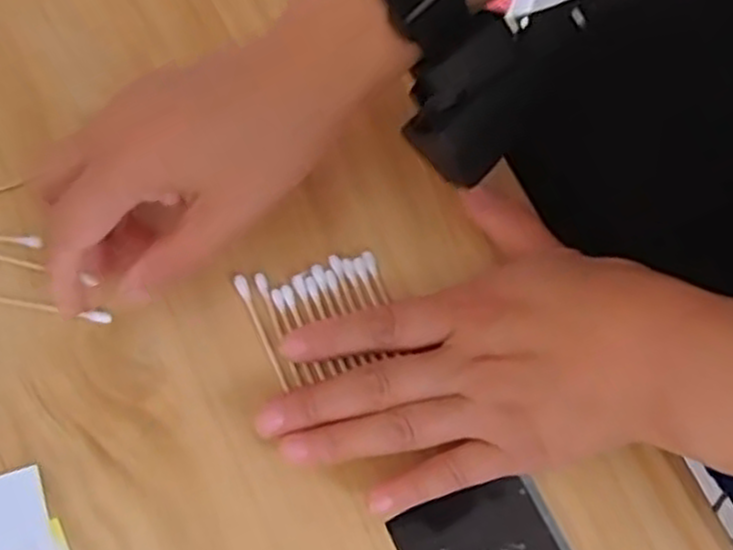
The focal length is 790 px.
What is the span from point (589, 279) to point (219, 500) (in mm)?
166

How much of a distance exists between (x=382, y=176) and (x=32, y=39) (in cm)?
18.3

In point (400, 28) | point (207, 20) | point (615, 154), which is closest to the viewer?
point (400, 28)

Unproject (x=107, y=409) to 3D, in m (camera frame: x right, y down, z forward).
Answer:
(-0.108, 0.056, 0.319)

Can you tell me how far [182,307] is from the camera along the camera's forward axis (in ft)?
1.080

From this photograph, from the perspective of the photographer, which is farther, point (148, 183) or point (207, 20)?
point (207, 20)

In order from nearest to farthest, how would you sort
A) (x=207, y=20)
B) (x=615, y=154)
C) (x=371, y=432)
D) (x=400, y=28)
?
(x=400, y=28), (x=371, y=432), (x=207, y=20), (x=615, y=154)

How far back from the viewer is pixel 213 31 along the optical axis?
1.188 feet

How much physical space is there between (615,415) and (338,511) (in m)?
0.110

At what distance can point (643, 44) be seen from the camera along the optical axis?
0.400 metres

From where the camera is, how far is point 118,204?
0.276m

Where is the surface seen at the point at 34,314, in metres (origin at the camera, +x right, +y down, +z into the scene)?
(-0.142, 0.017, 0.326)

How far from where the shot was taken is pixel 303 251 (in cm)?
34.2

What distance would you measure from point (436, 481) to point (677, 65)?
239 mm

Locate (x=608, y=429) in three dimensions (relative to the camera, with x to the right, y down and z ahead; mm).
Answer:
(87, 56, 295)

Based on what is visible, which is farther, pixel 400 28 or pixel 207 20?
pixel 207 20

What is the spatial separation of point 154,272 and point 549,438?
16.1cm

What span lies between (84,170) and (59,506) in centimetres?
13.6

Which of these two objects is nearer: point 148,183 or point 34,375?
point 148,183

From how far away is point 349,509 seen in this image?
312mm

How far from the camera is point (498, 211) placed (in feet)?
1.087

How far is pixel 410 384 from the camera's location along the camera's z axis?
0.308m

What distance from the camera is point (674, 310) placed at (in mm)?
280
